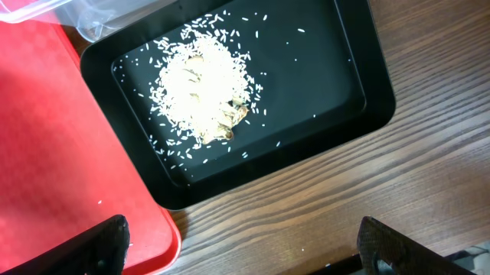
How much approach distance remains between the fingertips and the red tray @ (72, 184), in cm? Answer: 17.7 cm.
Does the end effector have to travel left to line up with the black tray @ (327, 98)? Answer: No.
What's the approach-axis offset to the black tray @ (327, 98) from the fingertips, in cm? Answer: 19.9 cm.
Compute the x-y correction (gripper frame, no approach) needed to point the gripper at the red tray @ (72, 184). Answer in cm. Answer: Left by 21.0 cm; down by 10.7 cm.
